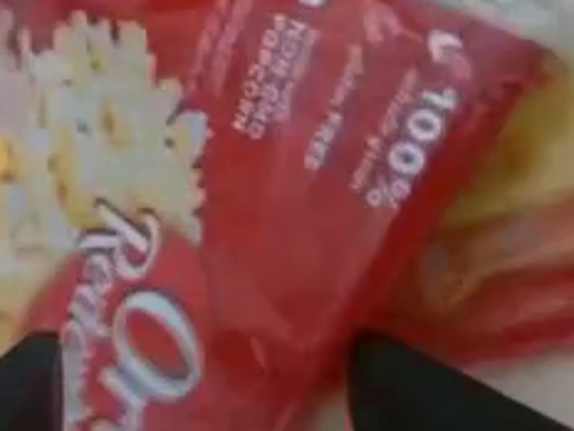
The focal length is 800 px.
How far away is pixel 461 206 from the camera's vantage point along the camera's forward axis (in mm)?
116

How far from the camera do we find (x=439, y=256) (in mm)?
117

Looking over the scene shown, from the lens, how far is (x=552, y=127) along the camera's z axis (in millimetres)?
112

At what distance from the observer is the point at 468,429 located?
0.081m

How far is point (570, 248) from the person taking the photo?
0.113m

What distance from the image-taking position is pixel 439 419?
8.5 centimetres

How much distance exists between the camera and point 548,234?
0.113m

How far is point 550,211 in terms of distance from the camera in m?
0.113

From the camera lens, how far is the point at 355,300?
11.1cm
